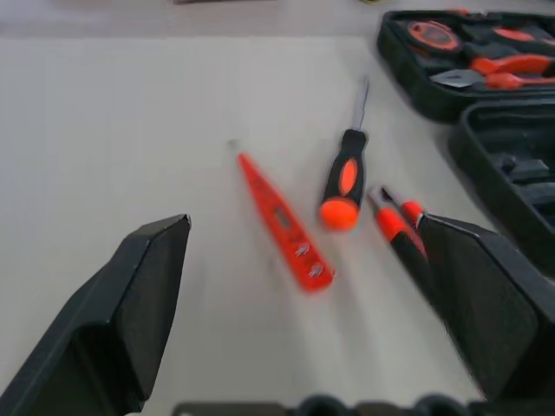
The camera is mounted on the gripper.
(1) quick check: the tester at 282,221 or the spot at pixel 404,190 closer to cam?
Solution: The tester at 282,221.
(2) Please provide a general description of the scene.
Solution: Several hand tools lie on a pale, smooth surface between the two dark jaws of a gripper. An open black case holding further tools is visible at the upper right. Most of the tools are coloured orange-red, black, or both.
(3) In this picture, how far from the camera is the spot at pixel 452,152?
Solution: It's 24.9 centimeters away.
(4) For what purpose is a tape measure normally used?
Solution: A tape measure is normally used for measuring lengths.
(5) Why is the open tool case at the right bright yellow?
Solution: The open tool case is black rather than yellow.
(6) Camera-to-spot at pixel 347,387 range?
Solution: 15.2 centimeters.
